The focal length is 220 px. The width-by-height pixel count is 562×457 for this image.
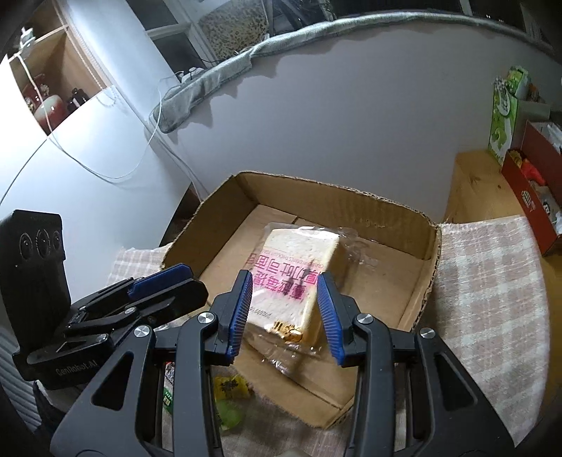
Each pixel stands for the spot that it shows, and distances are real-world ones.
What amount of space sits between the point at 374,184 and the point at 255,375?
2.191 feet

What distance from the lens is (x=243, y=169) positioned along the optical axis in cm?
71.6

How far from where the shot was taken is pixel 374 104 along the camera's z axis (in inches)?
18.05

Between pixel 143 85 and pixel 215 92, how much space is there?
0.360 m

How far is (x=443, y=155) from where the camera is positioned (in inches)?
20.32

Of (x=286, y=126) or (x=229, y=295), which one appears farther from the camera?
(x=286, y=126)

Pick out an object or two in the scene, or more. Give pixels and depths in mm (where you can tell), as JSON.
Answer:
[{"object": "bread", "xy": [299, 260], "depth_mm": 189}, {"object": "pink checked cloth", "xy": [492, 299]}]

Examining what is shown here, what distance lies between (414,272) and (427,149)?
54.1cm

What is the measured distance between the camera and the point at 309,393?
139 mm

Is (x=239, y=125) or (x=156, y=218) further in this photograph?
(x=156, y=218)

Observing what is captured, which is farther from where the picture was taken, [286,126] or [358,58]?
[286,126]

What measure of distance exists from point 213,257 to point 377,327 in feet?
0.829

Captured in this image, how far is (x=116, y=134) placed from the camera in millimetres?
488

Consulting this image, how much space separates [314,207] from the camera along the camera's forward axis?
23.2 cm

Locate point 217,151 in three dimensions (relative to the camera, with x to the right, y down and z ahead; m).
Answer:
(-0.213, -0.234, 0.668)

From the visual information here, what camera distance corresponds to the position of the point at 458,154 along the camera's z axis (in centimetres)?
49.3

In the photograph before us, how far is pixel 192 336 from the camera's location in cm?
6.5

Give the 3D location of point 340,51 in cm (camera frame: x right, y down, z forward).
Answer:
(13.5, -39.4, 37.0)
